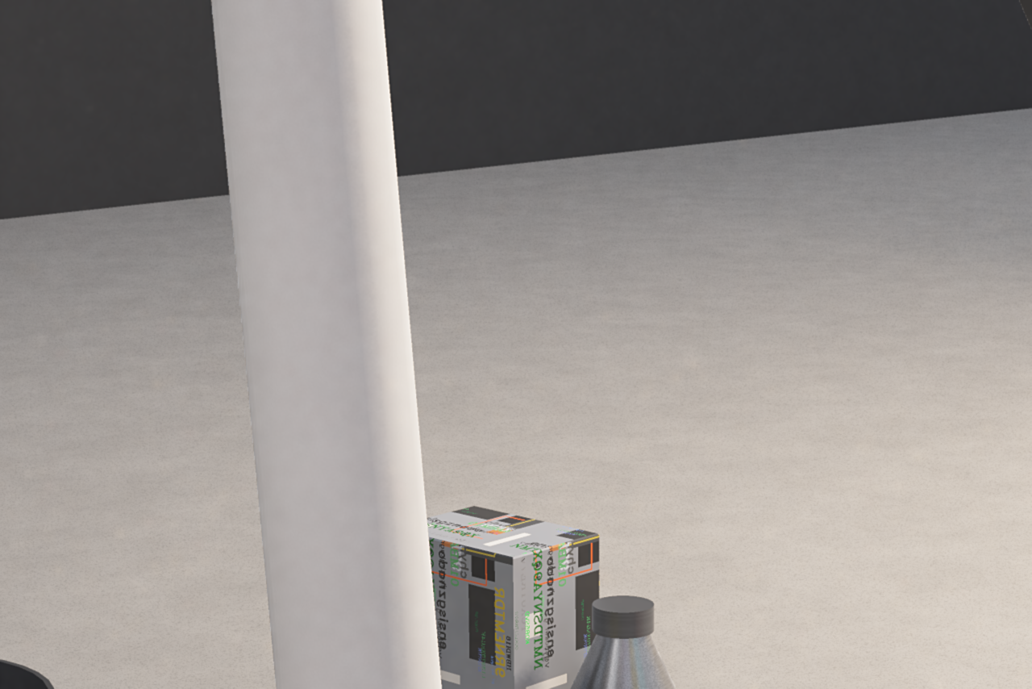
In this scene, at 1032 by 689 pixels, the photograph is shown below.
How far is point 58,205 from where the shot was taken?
389.0 centimetres

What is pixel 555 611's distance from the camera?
1.233 meters

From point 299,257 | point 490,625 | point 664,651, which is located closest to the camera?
point 299,257

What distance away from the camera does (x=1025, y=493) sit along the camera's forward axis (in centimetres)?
204.8

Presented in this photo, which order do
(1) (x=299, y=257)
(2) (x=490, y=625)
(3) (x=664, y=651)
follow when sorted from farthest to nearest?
(3) (x=664, y=651) → (2) (x=490, y=625) → (1) (x=299, y=257)

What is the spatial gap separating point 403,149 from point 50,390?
190.8 centimetres

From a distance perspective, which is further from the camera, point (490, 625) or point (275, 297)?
point (490, 625)

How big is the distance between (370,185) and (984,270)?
251.7cm

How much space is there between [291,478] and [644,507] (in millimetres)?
1218

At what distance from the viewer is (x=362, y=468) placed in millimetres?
805

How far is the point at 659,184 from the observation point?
420.9 cm

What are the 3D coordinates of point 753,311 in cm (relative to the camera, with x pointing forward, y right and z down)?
(293.6, 27.7, -3.8)

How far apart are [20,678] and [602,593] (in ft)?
1.863

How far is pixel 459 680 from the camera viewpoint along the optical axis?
1244mm

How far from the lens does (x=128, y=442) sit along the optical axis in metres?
2.265

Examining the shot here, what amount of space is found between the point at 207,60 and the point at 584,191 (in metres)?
0.646

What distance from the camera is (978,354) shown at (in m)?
2.656

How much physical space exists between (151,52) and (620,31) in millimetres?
1050

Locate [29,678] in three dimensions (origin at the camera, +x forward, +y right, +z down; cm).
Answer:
(128.8, -24.9, 17.1)

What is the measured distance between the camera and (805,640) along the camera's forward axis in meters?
1.653

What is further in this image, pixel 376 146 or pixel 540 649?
pixel 540 649

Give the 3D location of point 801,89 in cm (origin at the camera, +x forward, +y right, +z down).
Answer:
(504.9, 57.3, -51.1)
